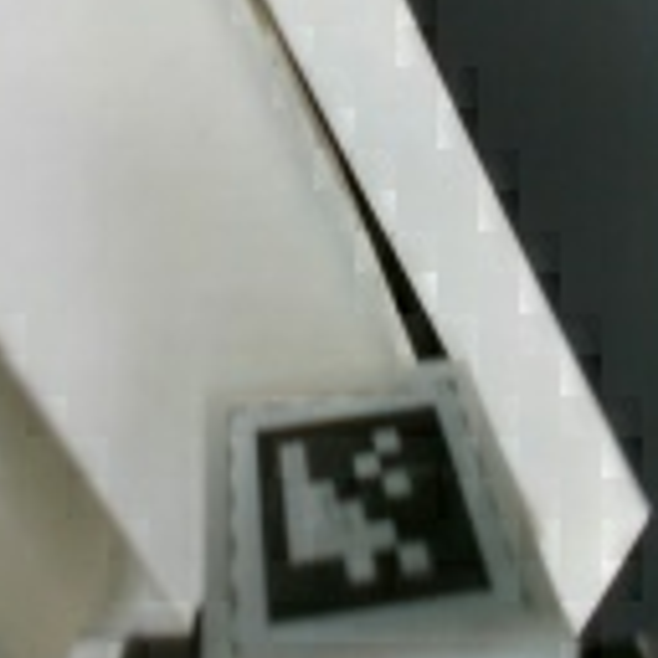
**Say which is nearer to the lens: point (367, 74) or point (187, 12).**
point (187, 12)

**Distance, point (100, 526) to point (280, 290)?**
106 millimeters

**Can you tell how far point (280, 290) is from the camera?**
91 millimeters

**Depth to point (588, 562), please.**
200 millimeters

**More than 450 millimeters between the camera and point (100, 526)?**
no

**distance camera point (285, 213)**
89 millimeters

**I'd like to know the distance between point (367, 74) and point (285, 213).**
76 millimeters

